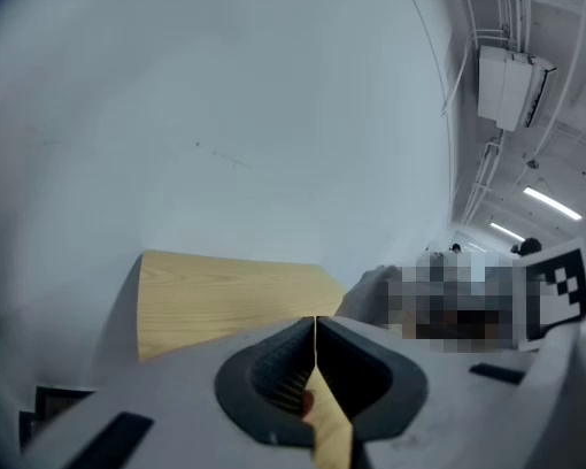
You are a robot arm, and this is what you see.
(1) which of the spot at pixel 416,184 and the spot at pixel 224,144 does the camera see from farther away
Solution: I'd go with the spot at pixel 416,184.
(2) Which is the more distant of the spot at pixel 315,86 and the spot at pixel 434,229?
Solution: The spot at pixel 434,229, I'd say.
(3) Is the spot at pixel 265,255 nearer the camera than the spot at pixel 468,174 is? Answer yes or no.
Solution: yes
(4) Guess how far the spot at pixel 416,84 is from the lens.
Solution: About 21.8 inches from the camera.
